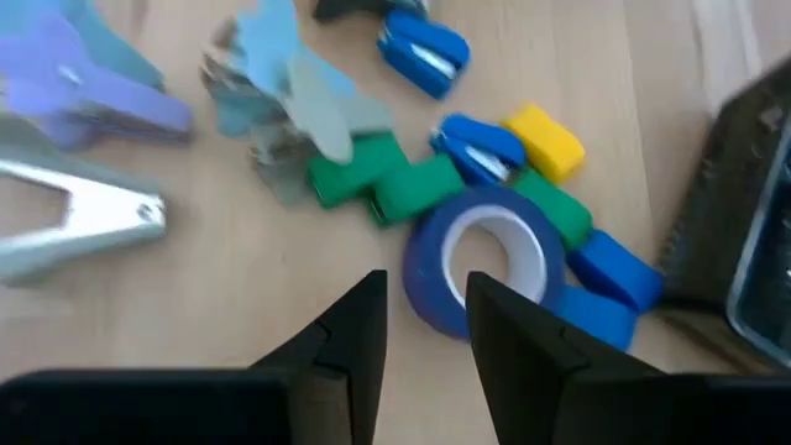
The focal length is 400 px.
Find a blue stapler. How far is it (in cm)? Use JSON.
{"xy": [424, 50], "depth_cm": 17.1}
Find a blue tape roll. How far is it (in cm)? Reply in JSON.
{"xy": [490, 208], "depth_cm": 15.5}
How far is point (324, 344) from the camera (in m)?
0.065
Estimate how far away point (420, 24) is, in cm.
17.0
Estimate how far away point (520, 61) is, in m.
0.199
